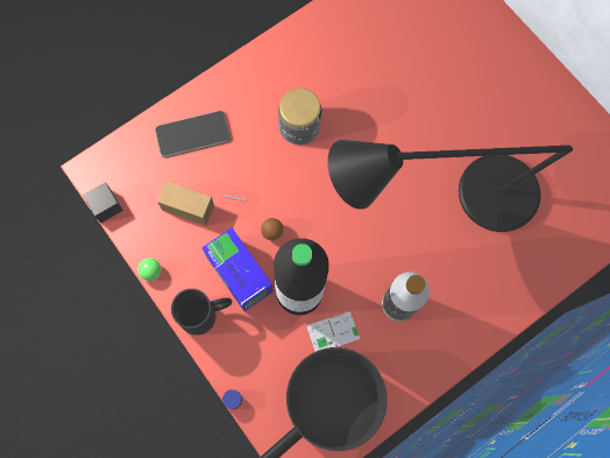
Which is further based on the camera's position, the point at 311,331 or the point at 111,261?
the point at 111,261

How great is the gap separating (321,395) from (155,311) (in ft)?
3.619

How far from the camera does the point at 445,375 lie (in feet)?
4.544

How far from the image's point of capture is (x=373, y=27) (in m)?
1.568

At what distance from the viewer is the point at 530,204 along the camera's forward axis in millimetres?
1454

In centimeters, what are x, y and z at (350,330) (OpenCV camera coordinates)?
(8.5, 18.7, 140.2)

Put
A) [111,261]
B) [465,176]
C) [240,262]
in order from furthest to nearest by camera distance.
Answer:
[111,261], [465,176], [240,262]

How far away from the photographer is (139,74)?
256.2cm

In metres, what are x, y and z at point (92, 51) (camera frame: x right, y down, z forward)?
(-0.736, -0.613, 2.581)

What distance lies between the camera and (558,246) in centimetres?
145.2

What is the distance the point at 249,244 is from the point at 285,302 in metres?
0.174

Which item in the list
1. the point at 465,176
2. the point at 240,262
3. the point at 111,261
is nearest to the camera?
the point at 240,262

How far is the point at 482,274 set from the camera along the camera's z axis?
1435 millimetres

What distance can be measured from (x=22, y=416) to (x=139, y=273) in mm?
1132

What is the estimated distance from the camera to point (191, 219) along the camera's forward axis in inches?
56.73

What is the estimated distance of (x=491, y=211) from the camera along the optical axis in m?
1.449

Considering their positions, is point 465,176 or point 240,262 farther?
point 465,176

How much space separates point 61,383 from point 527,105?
158.5 cm

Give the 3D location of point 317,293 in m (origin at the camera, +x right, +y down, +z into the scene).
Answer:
(0.020, 0.104, 1.237)

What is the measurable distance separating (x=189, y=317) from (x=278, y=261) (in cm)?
30.2

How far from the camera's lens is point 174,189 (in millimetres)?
1407

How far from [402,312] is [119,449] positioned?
127.7cm
